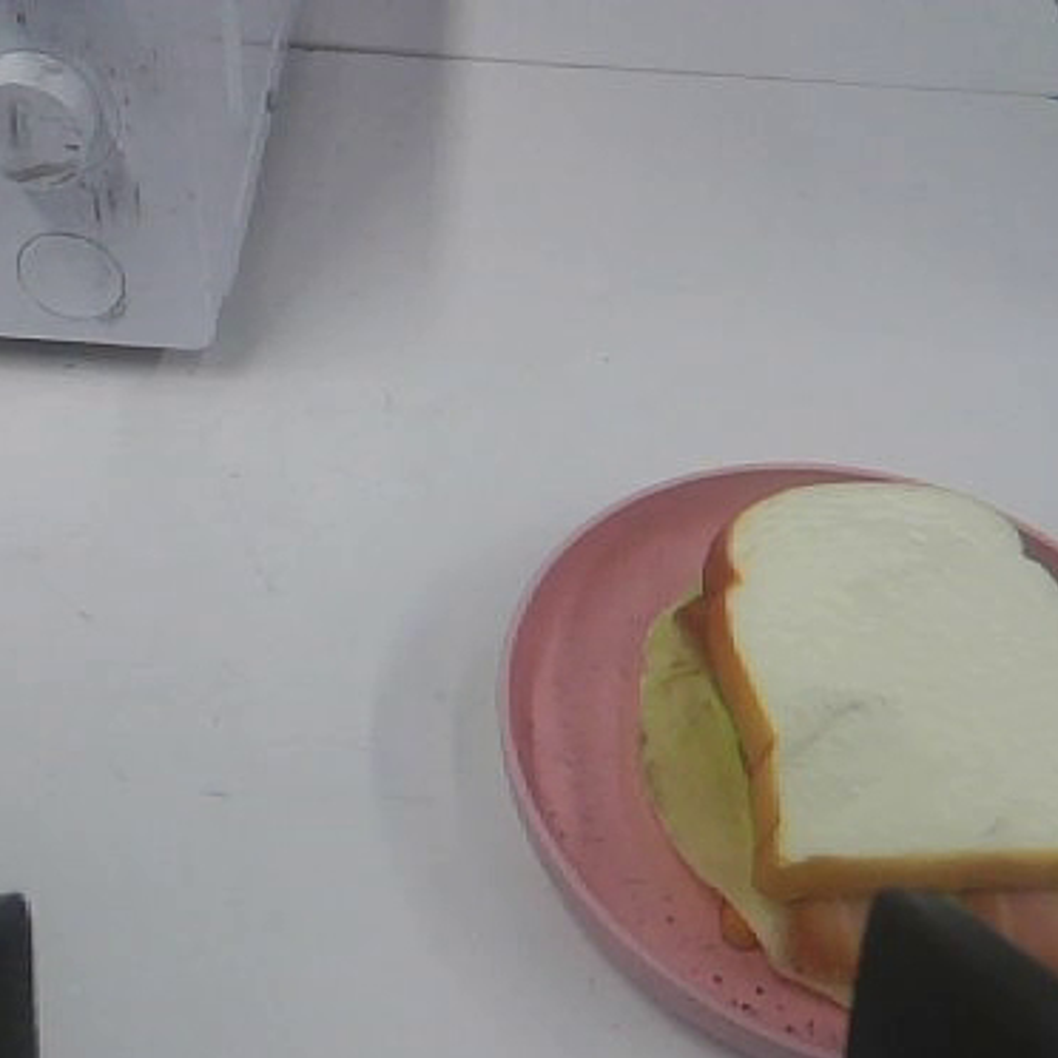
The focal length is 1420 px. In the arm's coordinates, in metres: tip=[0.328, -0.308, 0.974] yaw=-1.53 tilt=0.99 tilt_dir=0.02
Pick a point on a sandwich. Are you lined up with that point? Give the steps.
Sandwich: pixel (917, 715)
Where the gripper would land, going straight down: below the image
Gap right in the image ≈ 0.140 m
Gap up in the image ≈ 0.161 m
Image right, in the arm's axes = (cos(yaw), sin(yaw)) = (cos(-1.53), sin(-1.53)) = (0.041, -0.999)
Image up, in the arm's axes = (-sin(yaw), cos(yaw)) = (0.999, 0.041)
Move = gap right × image right + gap up × image up = 0.140 × (0.041, -0.999) + 0.161 × (0.999, 0.041) = (0.167, -0.133) m
New position = tip + move = (0.328, -0.308) + (0.167, -0.133) = (0.495, -0.441) m
Length of the move = √(0.167² + (-0.133)²) = 0.213 m
Lined up (within 0.02 m)? 0.213 ≥ 0.02, so no
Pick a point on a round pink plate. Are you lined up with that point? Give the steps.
Round pink plate: pixel (575, 743)
Where the gripper would land, going straight down: below the image
Gap right in the image ≈ 0.054 m
Gap up in the image ≈ 0.177 m
Image right, in the arm's axes = (cos(yaw), sin(yaw)) = (cos(-1.53), sin(-1.53)) = (0.041, -0.999)
Image up, in the arm's axes = (-sin(yaw), cos(yaw)) = (0.999, 0.041)
Move = gap right × image right + gap up × image up = 0.054 × (0.041, -0.999) + 0.177 × (0.999, 0.041) = (0.179, -0.047) m
New position = tip + move = (0.328, -0.308) + (0.179, -0.047) = (0.507, -0.355) m
Length of the move = √(0.179² + (-0.047)²) = 0.185 m
Lined up (within 0.02 m)? 0.185 ≥ 0.02, so no
